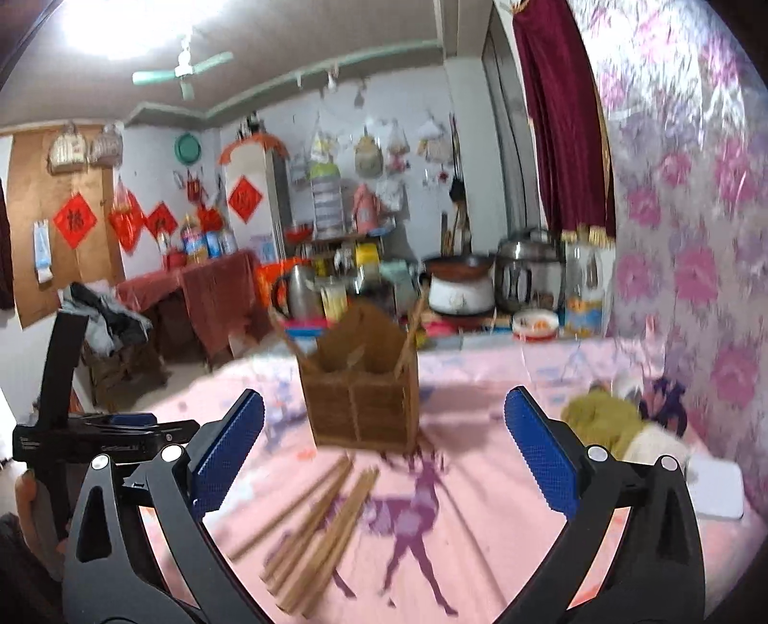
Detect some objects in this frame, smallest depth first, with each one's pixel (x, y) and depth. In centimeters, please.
green cloth: [596, 416]; 27.3 cm
wooden stick: [278, 327]; 33.0 cm
clear plastic bottle: [585, 290]; 60.2 cm
red and white bowl: [534, 325]; 67.2 cm
silver electric kettle: [529, 271]; 82.9 cm
white electric cooker: [463, 285]; 90.0 cm
silver electric kettle: [304, 301]; 113.9 cm
clear plastic bottle: [195, 247]; 161.8 cm
pink thermos: [366, 208]; 212.9 cm

